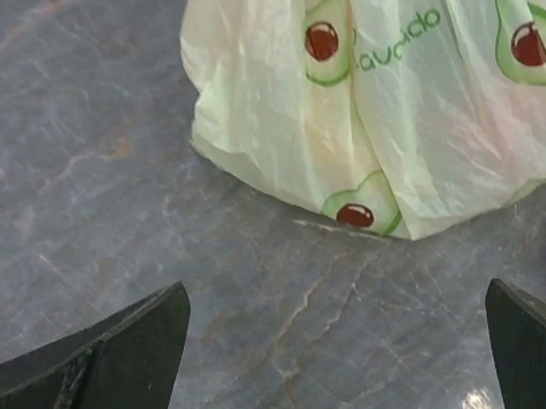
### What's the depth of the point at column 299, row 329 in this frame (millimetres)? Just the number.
330

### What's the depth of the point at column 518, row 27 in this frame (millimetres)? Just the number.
252

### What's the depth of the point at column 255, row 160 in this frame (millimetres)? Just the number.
304

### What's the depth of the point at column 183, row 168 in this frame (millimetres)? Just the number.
383

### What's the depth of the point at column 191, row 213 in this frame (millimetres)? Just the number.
368

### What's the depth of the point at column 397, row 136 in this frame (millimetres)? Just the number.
287

